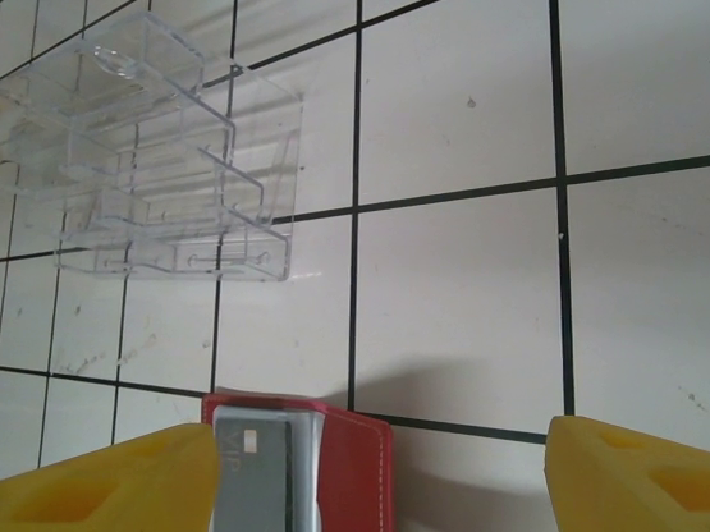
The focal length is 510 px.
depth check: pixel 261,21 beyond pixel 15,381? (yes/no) No.
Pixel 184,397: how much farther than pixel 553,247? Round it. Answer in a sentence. Pixel 184,397 is farther by 12 centimetres.
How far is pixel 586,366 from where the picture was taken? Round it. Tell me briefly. 18 centimetres, roughly.
